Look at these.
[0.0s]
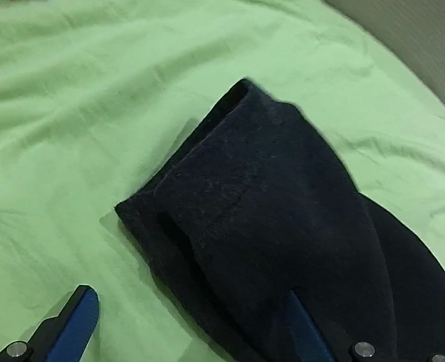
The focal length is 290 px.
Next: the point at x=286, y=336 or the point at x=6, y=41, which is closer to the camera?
the point at x=286, y=336

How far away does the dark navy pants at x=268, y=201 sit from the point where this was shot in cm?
14.2 cm

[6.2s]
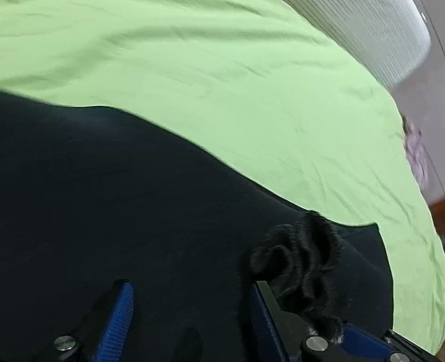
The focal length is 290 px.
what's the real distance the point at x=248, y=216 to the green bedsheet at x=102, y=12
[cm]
20.5 cm

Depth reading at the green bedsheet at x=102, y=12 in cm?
20.3 cm

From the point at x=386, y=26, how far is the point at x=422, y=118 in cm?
112.7 cm

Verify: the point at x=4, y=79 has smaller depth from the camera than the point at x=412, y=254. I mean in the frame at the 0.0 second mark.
yes

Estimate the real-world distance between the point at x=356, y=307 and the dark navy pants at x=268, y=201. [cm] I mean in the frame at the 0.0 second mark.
7.3 cm

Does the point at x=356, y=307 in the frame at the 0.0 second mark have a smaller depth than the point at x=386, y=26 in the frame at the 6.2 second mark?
yes

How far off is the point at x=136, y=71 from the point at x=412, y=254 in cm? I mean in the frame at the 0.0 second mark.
24.7 cm

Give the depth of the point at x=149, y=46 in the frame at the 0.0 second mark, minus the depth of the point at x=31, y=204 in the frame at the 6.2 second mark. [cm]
11.1 cm

